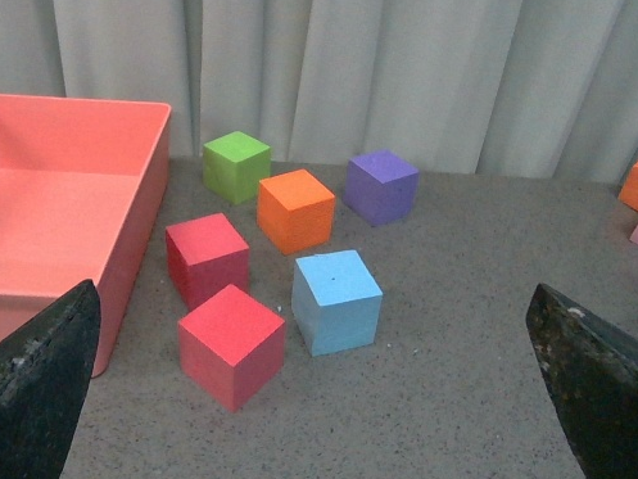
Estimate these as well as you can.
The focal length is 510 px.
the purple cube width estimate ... 83 mm
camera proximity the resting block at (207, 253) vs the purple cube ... the resting block
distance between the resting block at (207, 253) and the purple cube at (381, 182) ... 227 mm
